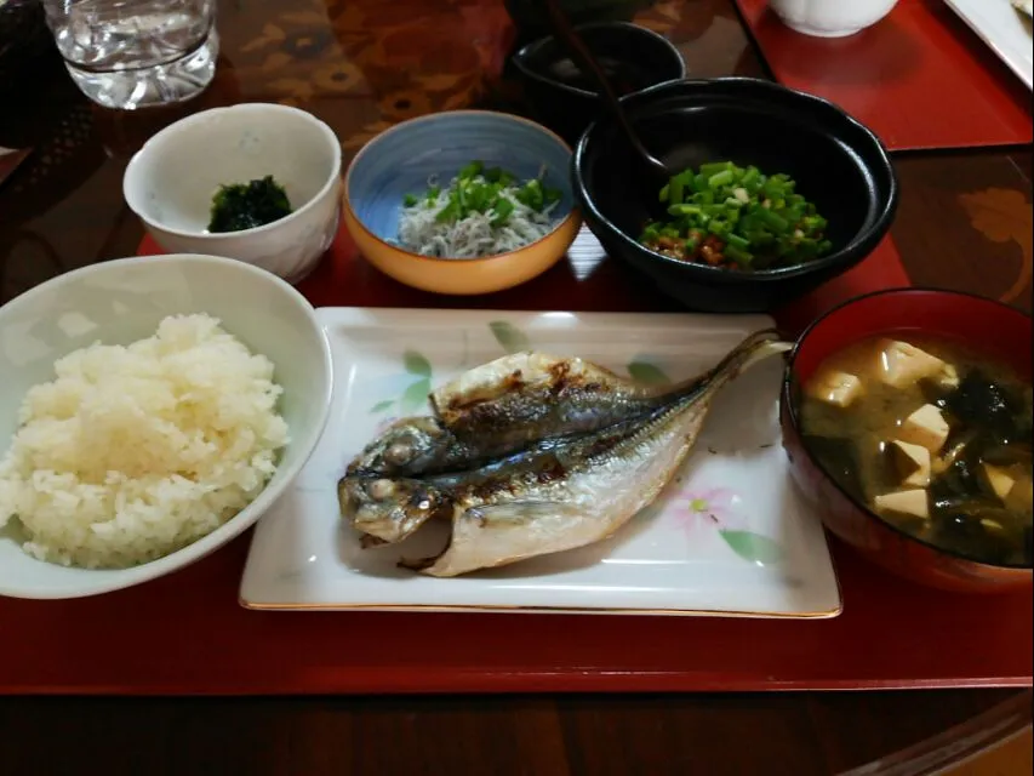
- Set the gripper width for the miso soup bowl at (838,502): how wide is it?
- 104 millimetres
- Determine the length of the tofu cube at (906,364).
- 26 millimetres
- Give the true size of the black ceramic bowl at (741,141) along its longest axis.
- 154 millimetres
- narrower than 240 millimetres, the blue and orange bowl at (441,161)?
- yes
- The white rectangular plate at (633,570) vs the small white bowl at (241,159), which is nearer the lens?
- the white rectangular plate
